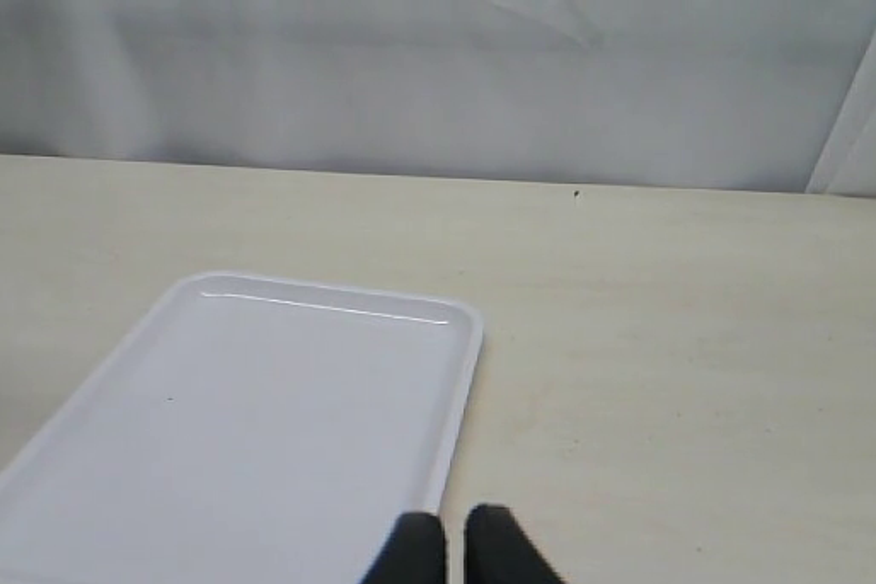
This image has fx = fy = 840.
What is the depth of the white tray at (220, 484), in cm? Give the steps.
Physical size ≈ 19.6 cm
Edges: (52, 418), (442, 488)
Size in pixels = √((442 − 52)² + (488 − 418)²) = 396 px
Distance = focal length × physical size / size in pixels = 840 × 19.6 / 396 = 41.6 cm
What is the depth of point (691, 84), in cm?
63.3
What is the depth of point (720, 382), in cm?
46.7
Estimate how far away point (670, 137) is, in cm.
66.0
